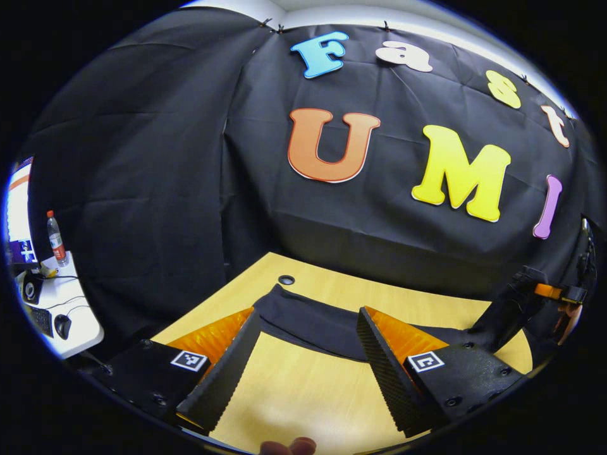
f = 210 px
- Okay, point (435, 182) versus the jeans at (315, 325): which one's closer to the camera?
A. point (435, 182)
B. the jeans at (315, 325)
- B
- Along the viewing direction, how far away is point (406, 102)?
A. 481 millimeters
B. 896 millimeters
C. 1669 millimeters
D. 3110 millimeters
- A
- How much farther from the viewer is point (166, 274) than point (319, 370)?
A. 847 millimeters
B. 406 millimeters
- B
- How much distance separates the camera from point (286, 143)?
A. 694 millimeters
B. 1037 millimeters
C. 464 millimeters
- A
